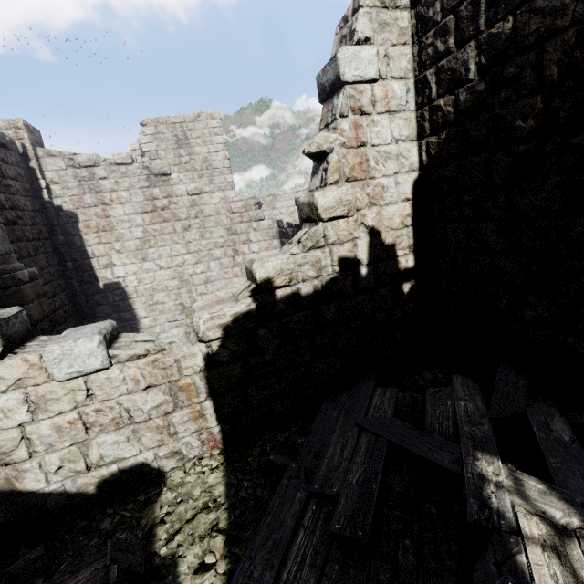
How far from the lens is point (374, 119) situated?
15.4 ft

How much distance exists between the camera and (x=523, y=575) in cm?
222

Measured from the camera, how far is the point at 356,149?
468cm

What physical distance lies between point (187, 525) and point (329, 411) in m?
2.40

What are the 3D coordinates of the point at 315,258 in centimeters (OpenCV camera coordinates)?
(38, -54, 474)

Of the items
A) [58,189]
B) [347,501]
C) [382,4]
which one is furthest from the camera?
[58,189]

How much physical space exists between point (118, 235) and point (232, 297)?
9.40 metres

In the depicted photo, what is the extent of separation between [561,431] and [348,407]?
2.58 metres

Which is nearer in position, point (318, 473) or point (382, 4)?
point (318, 473)

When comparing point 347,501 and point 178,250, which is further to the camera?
point 178,250

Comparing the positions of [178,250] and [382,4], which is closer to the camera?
[382,4]

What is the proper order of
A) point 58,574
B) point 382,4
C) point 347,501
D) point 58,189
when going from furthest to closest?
1. point 58,189
2. point 382,4
3. point 58,574
4. point 347,501

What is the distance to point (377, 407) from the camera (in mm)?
4484

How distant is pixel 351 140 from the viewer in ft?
15.2

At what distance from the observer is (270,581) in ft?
8.66

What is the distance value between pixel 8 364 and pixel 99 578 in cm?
259

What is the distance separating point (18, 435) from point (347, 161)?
5.95m

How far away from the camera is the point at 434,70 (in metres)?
4.45

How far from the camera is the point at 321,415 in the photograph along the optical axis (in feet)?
15.2

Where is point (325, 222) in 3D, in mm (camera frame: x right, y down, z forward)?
(535, -1122, 4691)

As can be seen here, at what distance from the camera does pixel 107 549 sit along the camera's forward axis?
9.73 feet

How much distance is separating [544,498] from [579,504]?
10.0 inches

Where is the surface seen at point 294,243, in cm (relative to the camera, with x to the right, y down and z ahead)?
(4, -81, 487)
